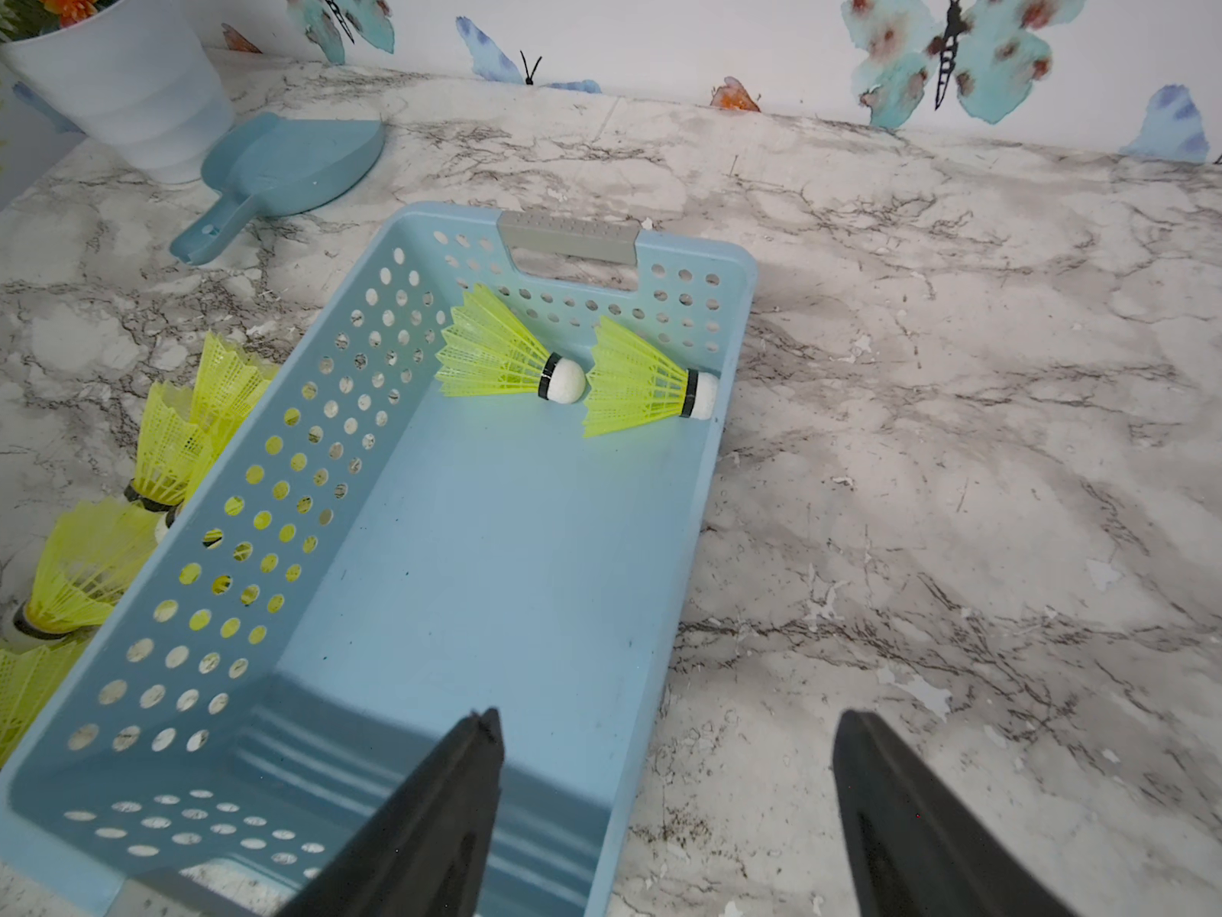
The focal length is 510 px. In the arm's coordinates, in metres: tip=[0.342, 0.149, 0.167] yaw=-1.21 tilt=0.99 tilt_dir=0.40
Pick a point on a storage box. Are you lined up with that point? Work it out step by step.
Storage box: at (471, 571)
Spot straight below the gripper: (678, 763)
Error right in the image ~ -0.110 m
Error up in the image ~ 0.083 m
Image right, in the arm's axes = (cos(yaw), sin(yaw)) = (cos(-1.21), sin(-1.21)) = (0.353, -0.936)
Image up, in the arm's axes = (-sin(yaw), cos(yaw)) = (0.936, 0.353)
Move = error right * image right + error up * image up = -0.110 * (0.353, -0.936) + 0.083 * (0.936, 0.353) = (0.039, 0.132) m
Goal = tip + move = (0.342, 0.149) + (0.039, 0.132) = (0.381, 0.281) m
Distance to move = sqrt(0.039**2 + 0.132**2) = 0.138 m
Lined up (within 0.02 m)? 0.138 >= 0.02, so no
